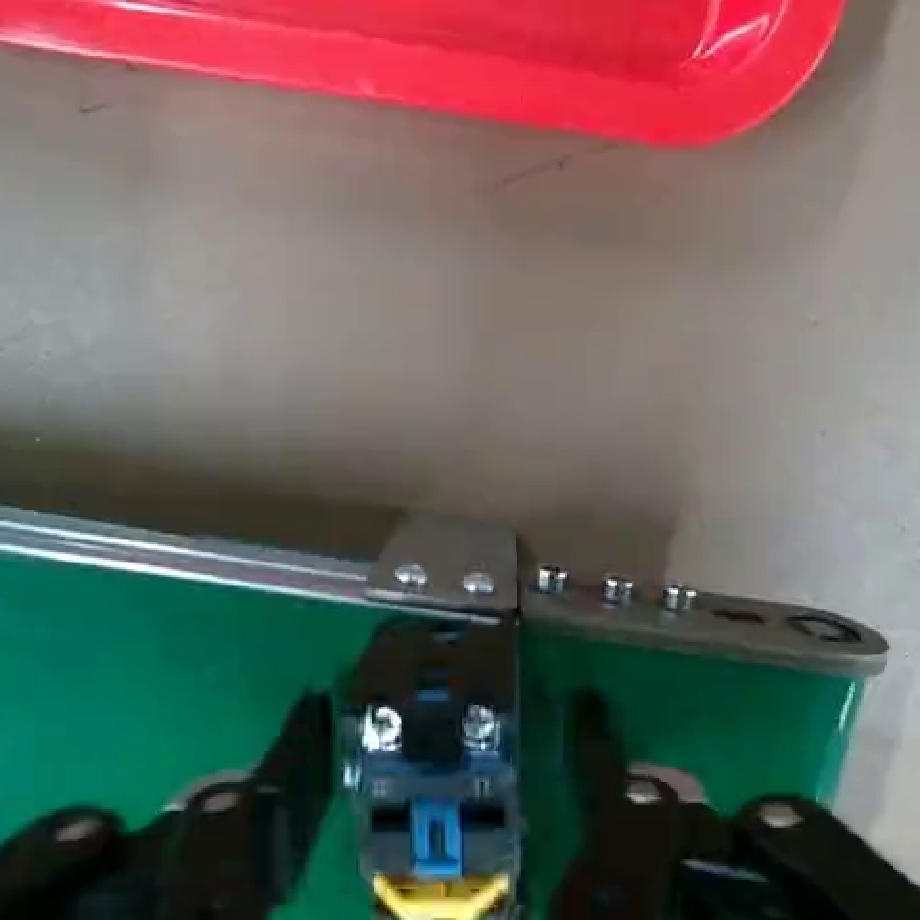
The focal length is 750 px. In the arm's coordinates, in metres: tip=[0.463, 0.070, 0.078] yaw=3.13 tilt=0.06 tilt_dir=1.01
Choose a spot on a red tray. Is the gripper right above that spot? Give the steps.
Red tray: pixel (700, 75)
Going straight down, the gripper lands at: (456, 723)
Gap right in the picture: about 0.058 m
Gap up in the picture: about 0.144 m
Picture right, in the arm's axes = (cos(yaw), sin(yaw)) = (cos(3.13), sin(3.13)) = (-1.000, 0.012)
Picture up, in the arm's axes = (-sin(yaw), cos(yaw)) = (-0.012, -1.000)
Move = gap right * picture right + gap up * picture up = 0.058 * (-1.000, 0.012) + 0.144 * (-0.012, -1.000) = (-0.060, -0.143) m
Goal = tip + move = (0.463, 0.070) + (-0.060, -0.143) = (0.403, -0.073) m
Length of the move = sqrt((-0.060)^2 + (-0.143)^2) = 0.155 m
Lined up (within 0.02 m)? 0.155 >= 0.02, so no
